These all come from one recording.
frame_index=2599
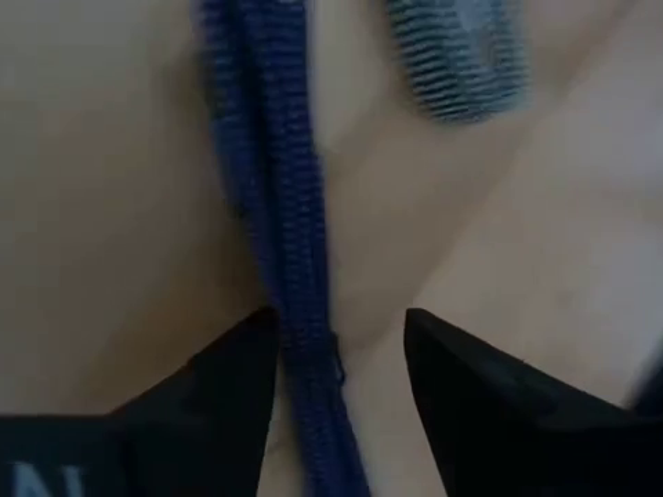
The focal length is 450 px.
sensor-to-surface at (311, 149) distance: 4 inches
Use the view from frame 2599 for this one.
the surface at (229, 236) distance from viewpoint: 4 inches
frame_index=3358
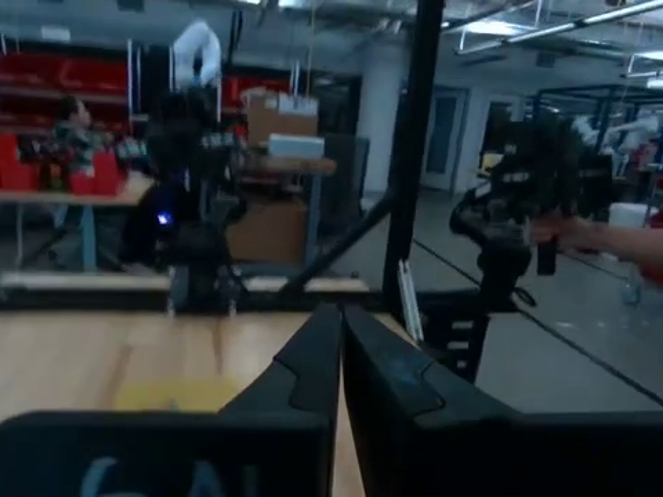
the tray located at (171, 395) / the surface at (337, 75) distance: 193 inches
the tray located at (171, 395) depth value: 19 inches
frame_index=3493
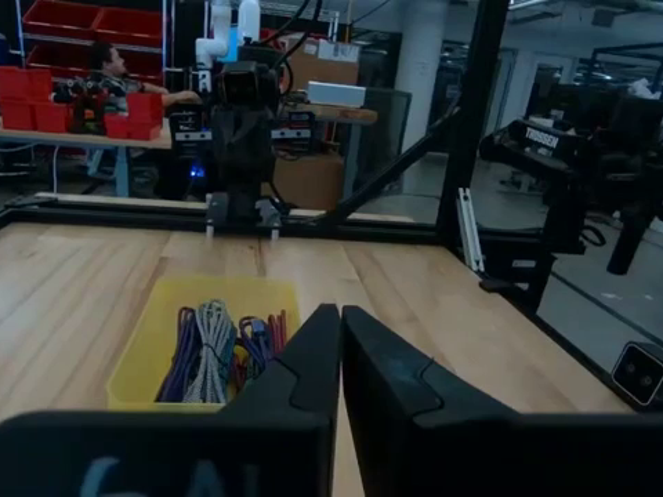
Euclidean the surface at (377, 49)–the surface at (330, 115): 113 inches
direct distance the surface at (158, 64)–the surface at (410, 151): 146 inches
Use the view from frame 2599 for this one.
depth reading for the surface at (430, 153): 5 inches
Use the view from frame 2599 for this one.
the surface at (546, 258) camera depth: 7 inches
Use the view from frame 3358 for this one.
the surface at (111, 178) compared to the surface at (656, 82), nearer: the surface at (111, 178)
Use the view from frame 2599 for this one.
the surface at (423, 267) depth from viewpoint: 5 inches
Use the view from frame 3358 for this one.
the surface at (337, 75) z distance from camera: 194 inches
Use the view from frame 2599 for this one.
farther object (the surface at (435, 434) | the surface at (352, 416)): the surface at (352, 416)
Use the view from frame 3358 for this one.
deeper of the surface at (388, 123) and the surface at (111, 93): the surface at (388, 123)
